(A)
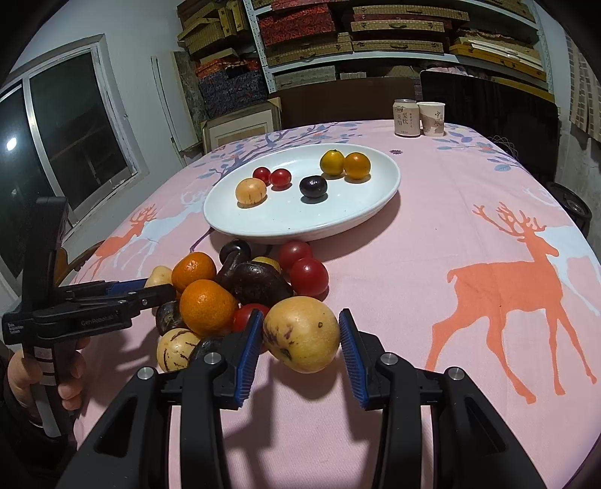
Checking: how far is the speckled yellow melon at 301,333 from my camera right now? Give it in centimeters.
10.6 cm

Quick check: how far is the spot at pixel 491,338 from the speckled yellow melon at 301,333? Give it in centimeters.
13.6 cm

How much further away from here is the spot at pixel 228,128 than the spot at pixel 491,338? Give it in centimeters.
125.8 cm

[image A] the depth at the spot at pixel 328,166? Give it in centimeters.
30.6 cm

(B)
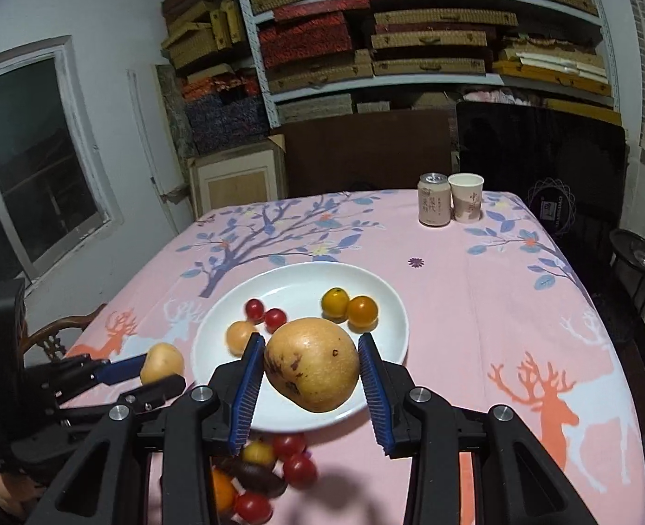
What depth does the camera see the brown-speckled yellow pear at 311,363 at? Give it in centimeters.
10.4 cm

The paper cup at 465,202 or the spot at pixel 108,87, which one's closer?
the paper cup at 465,202

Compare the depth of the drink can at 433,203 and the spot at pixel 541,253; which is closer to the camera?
the spot at pixel 541,253

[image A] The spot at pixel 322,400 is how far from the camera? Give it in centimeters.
12.1 cm

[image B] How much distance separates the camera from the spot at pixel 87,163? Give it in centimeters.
104.2 cm

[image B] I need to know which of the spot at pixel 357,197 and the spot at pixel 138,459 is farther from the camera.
the spot at pixel 357,197

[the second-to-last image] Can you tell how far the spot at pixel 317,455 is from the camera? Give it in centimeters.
9.4 cm

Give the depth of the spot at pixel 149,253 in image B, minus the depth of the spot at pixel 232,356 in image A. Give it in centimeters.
134.4 cm

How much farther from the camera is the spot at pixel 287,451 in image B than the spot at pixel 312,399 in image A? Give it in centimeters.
8.6 cm

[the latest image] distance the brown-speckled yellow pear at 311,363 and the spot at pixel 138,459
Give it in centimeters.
7.1 cm

